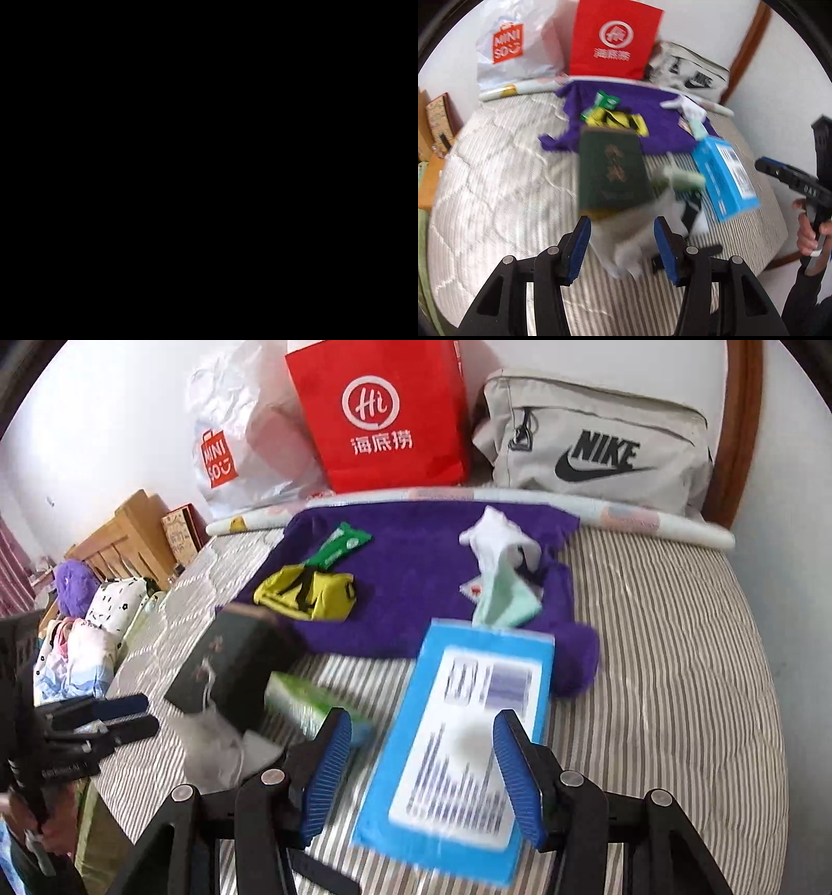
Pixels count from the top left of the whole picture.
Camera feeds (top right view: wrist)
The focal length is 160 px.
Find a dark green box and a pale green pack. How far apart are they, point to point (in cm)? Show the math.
Dark green box: at (612, 170), depth ≈ 16.7 cm
Pale green pack: at (684, 179), depth ≈ 20.7 cm
Gap in the image plane ≈ 9.6 cm
Depth gap = 20.7 − 16.7 = 4.0 cm
Straight-line distance = √(gap in the image plane² + depth gap²) = √(9.6² + 4.0²) = 10.4 cm
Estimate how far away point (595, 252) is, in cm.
17.2
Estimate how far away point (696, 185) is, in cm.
21.2
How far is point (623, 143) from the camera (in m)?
0.19
